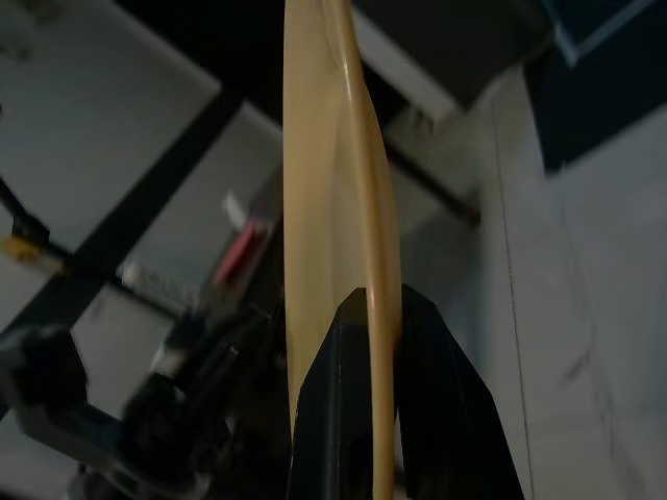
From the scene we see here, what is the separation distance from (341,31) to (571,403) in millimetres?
957

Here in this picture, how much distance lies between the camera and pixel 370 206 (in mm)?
71

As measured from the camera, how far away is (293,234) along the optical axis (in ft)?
0.711

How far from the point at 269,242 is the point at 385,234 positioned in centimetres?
82.7

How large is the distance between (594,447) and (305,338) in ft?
2.666

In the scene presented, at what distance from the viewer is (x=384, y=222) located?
72 mm

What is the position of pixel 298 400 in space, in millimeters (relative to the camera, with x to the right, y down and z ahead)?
(-6, 27, 73)

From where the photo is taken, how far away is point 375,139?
0.076 metres

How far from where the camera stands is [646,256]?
86.2cm

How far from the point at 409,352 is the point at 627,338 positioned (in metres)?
0.942

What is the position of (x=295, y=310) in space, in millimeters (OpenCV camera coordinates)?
(-19, 33, 216)

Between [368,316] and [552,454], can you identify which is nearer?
[368,316]

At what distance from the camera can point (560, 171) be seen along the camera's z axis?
1214 mm

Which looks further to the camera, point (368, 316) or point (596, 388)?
point (596, 388)

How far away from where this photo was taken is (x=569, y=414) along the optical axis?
2.723 feet

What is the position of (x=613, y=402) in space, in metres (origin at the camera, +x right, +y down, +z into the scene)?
(0.521, 0.289, 0.780)

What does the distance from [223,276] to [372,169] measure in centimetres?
96.5

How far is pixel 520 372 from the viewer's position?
0.964 metres

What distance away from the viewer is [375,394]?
68 millimetres
